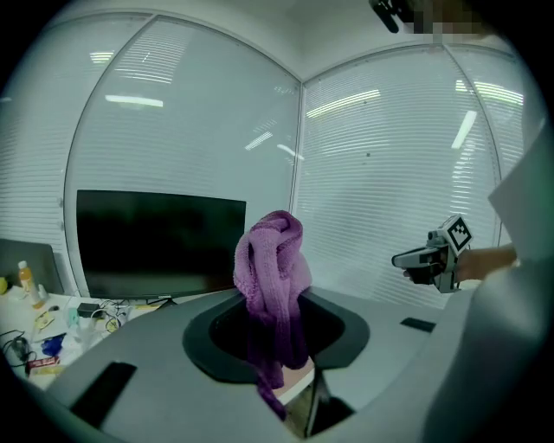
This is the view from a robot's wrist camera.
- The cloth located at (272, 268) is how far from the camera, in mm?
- 76 mm
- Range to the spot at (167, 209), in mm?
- 323 mm
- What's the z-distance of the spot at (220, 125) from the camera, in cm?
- 52.9 cm
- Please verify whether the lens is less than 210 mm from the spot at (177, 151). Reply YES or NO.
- NO
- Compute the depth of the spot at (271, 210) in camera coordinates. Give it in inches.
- 32.0 in
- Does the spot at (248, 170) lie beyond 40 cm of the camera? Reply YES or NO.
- YES
